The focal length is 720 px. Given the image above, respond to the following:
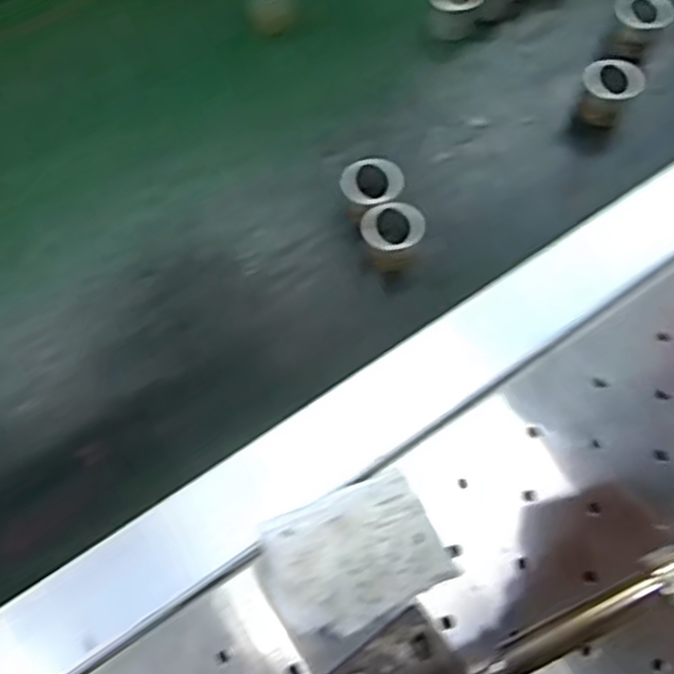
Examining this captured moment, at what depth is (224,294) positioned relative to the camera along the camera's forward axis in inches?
13.32

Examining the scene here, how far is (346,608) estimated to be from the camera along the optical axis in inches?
10.80

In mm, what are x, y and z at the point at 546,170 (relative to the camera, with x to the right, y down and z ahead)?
(108, -85, 374)

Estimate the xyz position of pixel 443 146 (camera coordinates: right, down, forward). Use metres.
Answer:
(0.054, -0.098, 0.372)

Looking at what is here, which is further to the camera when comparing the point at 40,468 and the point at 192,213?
the point at 192,213

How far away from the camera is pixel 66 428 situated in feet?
1.018

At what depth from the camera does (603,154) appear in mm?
381

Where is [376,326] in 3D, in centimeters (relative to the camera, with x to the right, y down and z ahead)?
(1.8, -0.5, 34.0)

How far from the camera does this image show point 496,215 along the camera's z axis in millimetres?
360

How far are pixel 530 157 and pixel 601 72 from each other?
2.10 inches

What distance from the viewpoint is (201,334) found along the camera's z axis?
332mm

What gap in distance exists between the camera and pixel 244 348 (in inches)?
13.03

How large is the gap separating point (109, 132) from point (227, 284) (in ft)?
0.394

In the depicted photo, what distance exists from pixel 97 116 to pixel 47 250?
0.287 ft

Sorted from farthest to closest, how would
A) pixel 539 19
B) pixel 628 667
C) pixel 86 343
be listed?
pixel 539 19 > pixel 86 343 > pixel 628 667

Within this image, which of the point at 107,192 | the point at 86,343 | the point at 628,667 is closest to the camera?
the point at 628,667

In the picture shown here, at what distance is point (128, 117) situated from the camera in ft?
1.279

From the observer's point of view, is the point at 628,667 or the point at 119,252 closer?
the point at 628,667

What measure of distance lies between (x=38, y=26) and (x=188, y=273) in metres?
0.178

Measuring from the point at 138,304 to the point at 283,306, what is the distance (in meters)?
0.068

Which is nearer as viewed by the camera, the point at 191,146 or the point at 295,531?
the point at 295,531

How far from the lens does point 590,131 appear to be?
14.94 inches

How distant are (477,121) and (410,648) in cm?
25.6
